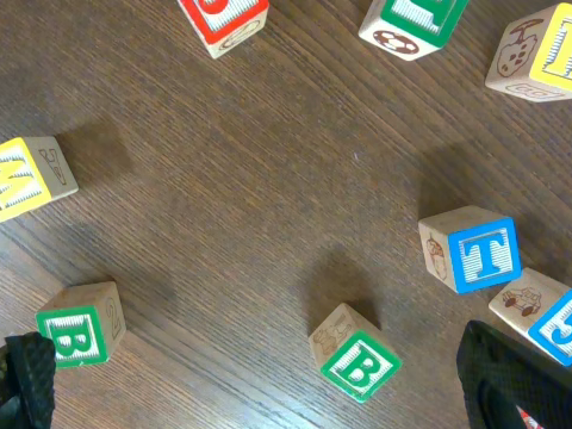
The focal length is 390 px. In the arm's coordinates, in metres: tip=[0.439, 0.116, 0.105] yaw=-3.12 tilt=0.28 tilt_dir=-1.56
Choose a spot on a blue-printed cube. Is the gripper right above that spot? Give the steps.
Blue-printed cube: at (467, 236)
Going straight down, the gripper lands at: (242, 241)
Offset right in the picture ≈ 0.101 m
Offset up in the picture ≈ 0.011 m
Picture right, in the arm's axes = (cos(yaw), sin(yaw)) = (cos(-3.12), sin(-3.12)) = (-1.000, -0.022)
Picture up, in the arm's axes = (-sin(yaw), cos(yaw)) = (0.022, -1.000)
Move = offset right · picture right + offset up · picture up = 0.101 · (-1.000, -0.022) + 0.011 · (0.022, -1.000) = (-0.101, -0.013) m
Goal = tip + move = (0.439, 0.116) + (-0.101, -0.013) = (0.338, 0.103) m
Length of the move = √((-0.101)² + (-0.013)²) = 0.102 m
Lined up (within 0.02 m)? 0.102 ≥ 0.02, so no
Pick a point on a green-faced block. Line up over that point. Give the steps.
Green-faced block: at (359, 362)
Going straight down, the gripper lands at: (242, 241)
Offset right in the picture ≈ 0.057 m
Offset up in the picture ≈ -0.053 m
Picture right, in the arm's axes = (cos(yaw), sin(yaw)) = (cos(-3.12), sin(-3.12)) = (-1.000, -0.022)
Picture up, in the arm's axes = (-sin(yaw), cos(yaw)) = (0.022, -1.000)
Move = offset right · picture right + offset up · picture up = 0.057 · (-1.000, -0.022) + (-0.053) · (0.022, -1.000) = (-0.058, 0.052) m
Goal = tip + move = (0.439, 0.116) + (-0.058, 0.052) = (0.381, 0.168) m
Length of the move = √((-0.058)² + 0.052²) = 0.078 m
Lined up to begin with (within 0.02 m)? 0.078 ≥ 0.02, so no
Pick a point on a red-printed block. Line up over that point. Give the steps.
Red-printed block: at (227, 19)
Going straight down, the gripper lands at: (242, 241)
Offset right in the picture ≈ -0.008 m
Offset up in the picture ≈ 0.100 m
Picture right, in the arm's axes = (cos(yaw), sin(yaw)) = (cos(-3.12), sin(-3.12)) = (-1.000, -0.022)
Picture up, in the arm's axes = (-sin(yaw), cos(yaw)) = (0.022, -1.000)
Move = offset right · picture right + offset up · picture up = -0.008 · (-1.000, -0.022) + 0.100 · (0.022, -1.000) = (0.010, -0.100) m
Goal = tip + move = (0.439, 0.116) + (0.010, -0.100) = (0.449, 0.016) m
Length of the move = √(0.010² + (-0.100)²) = 0.100 m
Lined up to begin with (within 0.02 m)? 0.100 ≥ 0.02, so no
